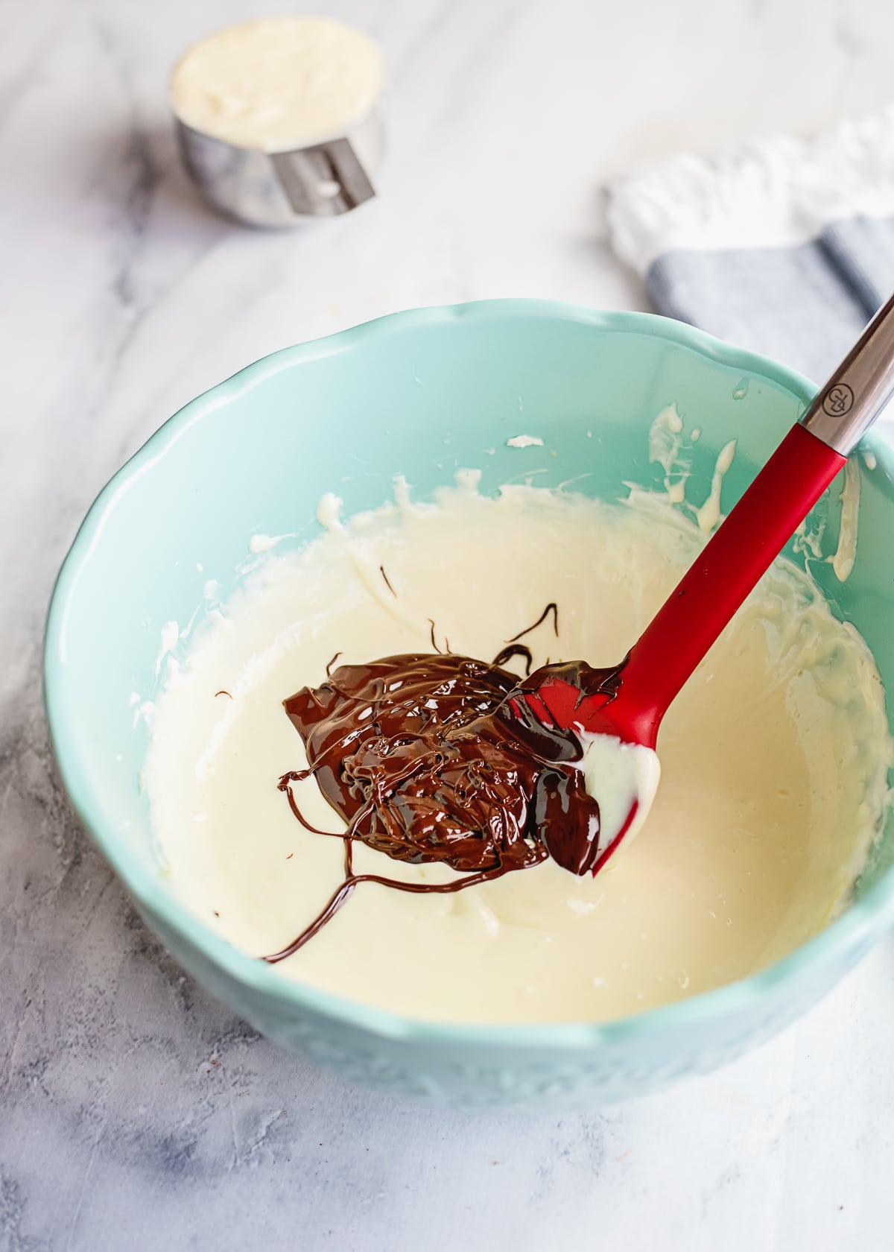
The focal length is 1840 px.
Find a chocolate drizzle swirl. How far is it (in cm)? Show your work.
Pixel: (445, 767)
Opposite edges: (284, 775), (582, 778)
Size in the image = sqrt((582 - 284)^2 + (778 - 775)^2) = 298 px
Actual size: about 9.6 cm
Depth = focal length * actual size / size in the image = 1840 * 9.6 / 298 = 59.3 cm
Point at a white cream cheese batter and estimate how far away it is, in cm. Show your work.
Pixel: (541, 922)
Opposite edges: (156, 743), (882, 782)
Size in the image = sqrt((882 - 156)^2 + (782 - 743)^2) = 727 px
Actual size: about 23.1 cm
Depth = focal length * actual size / size in the image = 1840 * 23.1 / 727 = 58.5 cm
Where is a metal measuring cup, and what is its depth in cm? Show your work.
Pixel: (284, 174)
Opposite edges: (189, 176), (377, 167)
Size in the image = sqrt((377 - 189)^2 + (176 - 167)^2) = 188 px
Actual size: about 7.4 cm
Depth = focal length * actual size / size in the image = 1840 * 7.4 / 188 = 72.4 cm
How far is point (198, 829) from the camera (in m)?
0.575
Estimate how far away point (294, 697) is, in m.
0.616
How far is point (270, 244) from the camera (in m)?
0.754
